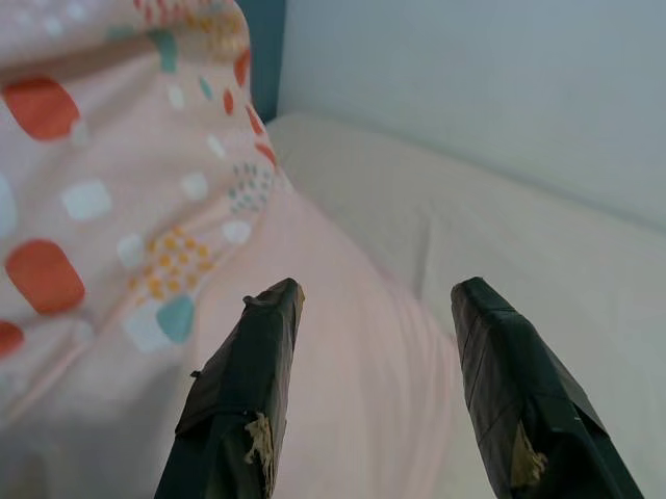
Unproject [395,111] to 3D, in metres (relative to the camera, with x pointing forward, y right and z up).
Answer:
(0.843, 0.126, 0.265)

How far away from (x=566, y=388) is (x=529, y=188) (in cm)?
85.4

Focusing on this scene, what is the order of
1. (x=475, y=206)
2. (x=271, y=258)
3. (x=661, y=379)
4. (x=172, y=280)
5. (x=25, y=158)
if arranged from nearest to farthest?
(x=25, y=158) → (x=172, y=280) → (x=271, y=258) → (x=661, y=379) → (x=475, y=206)

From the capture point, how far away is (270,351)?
0.075 meters

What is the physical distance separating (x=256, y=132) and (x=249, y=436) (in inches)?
12.44

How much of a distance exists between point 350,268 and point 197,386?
292 mm

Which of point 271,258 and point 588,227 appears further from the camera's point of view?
point 588,227

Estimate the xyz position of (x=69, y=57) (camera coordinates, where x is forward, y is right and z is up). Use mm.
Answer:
(180, -114, 80)

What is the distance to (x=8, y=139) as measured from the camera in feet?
0.567

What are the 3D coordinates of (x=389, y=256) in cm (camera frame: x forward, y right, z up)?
(62.5, 8.4, -1.9)

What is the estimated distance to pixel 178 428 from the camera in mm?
64

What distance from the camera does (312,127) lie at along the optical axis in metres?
0.860

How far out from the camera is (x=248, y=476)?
0.068 metres

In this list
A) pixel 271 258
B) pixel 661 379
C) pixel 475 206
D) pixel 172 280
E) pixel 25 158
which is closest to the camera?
pixel 25 158

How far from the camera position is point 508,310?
0.088 m

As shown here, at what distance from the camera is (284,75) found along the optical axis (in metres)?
0.857

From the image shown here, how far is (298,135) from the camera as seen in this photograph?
0.835m

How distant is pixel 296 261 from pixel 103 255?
0.142 metres

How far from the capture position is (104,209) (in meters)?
0.204

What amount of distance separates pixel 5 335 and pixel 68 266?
0.037m

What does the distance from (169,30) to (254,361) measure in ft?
0.717

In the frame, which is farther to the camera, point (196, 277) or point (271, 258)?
point (271, 258)

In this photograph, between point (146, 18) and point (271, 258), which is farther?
point (271, 258)
